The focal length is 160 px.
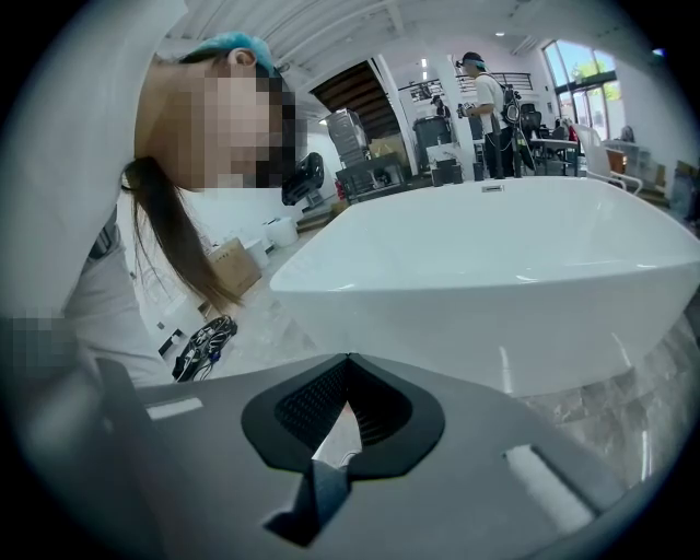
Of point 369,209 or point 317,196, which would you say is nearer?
point 369,209

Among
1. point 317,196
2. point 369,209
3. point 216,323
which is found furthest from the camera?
point 317,196

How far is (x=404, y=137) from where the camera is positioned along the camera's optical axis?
2.241m

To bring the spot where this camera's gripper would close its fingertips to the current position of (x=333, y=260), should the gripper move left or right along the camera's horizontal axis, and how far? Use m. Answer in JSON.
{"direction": "left", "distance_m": 0.064}

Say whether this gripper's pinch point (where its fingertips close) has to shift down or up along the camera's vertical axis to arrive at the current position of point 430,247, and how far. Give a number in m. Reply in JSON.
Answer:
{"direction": "up", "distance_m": 0.188}

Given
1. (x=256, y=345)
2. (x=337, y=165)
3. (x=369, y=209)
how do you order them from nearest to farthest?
1. (x=369, y=209)
2. (x=256, y=345)
3. (x=337, y=165)

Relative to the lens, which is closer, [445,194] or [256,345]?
[445,194]

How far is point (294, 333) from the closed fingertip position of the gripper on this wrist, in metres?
1.071

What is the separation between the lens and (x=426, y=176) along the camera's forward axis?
2446 millimetres

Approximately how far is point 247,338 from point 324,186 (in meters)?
4.621

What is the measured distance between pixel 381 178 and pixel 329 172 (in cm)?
280.7

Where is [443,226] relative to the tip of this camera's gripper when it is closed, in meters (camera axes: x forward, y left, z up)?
(0.607, -0.446, 0.280)

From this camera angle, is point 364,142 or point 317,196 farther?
point 317,196

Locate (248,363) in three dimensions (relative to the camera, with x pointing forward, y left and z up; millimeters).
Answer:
(932, 689, -601)

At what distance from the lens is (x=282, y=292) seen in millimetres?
394

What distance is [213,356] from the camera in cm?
101.9

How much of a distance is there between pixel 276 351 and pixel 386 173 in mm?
3234

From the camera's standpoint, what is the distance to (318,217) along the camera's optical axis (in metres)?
3.354

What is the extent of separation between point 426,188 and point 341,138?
2848 mm

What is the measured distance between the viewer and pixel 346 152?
2.706 meters

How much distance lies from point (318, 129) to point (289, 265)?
6.118m

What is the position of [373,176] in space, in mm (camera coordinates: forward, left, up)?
(2470, -365, 1605)

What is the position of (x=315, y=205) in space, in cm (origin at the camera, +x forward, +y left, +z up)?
(393.8, 89.8, 175.0)

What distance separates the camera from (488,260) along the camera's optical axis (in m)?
0.672

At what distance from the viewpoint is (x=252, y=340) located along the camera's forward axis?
111.1cm

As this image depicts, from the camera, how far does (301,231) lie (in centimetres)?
338.4

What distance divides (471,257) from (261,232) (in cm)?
328.1
